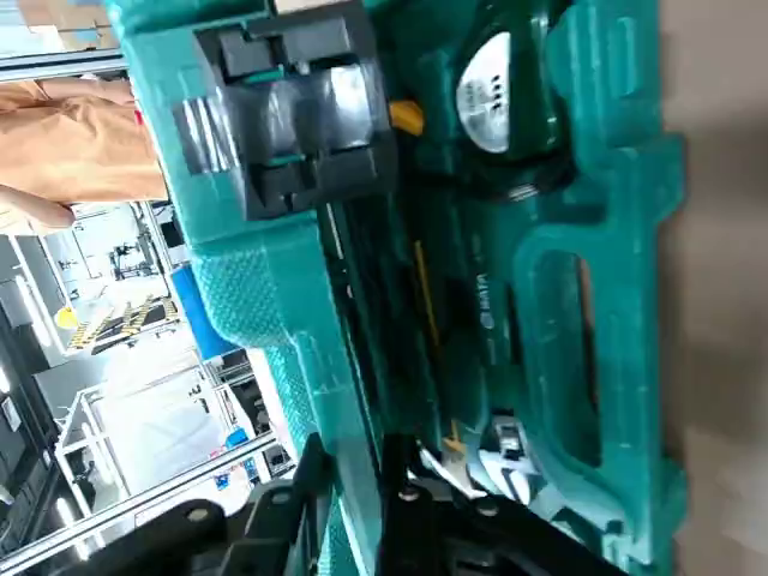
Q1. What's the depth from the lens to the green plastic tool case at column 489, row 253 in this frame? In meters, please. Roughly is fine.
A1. 0.24 m

